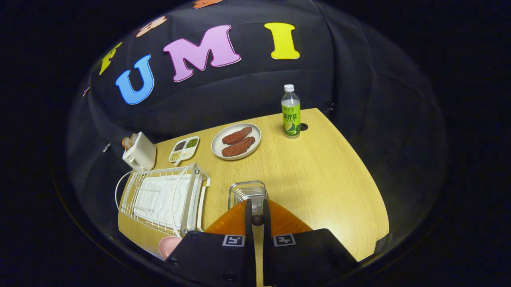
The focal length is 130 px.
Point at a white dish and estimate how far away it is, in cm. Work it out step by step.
Location: (218, 146)
Endpoints: (212, 150), (260, 132)
Span in the image = √((260 − 212)² + (150 − 132)²) = 51 px
Real span ≈ 20.5 cm
Depth = focal length × real span ÷ span in the image = 130 × 20.5 ÷ 51 = 52.3 cm
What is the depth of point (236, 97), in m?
0.62
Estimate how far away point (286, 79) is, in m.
0.59
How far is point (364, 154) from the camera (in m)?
0.64
